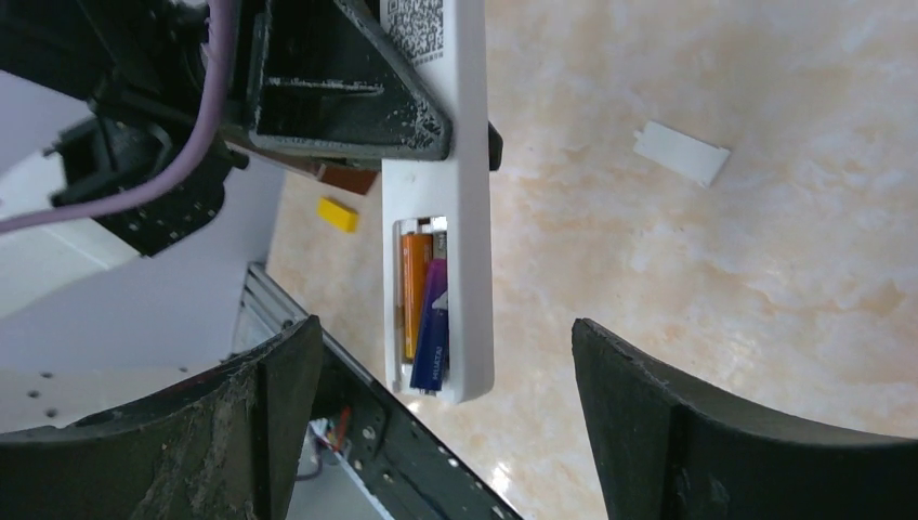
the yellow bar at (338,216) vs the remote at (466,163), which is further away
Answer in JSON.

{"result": "yellow bar"}

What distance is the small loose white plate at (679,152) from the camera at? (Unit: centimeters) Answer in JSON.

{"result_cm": 32.4}

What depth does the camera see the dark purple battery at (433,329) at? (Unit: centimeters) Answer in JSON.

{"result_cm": 15.1}

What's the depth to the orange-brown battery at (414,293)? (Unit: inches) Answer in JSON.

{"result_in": 6.3}

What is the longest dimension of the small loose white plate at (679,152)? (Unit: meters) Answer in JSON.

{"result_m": 0.062}

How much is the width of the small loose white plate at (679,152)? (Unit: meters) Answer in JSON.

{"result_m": 0.025}

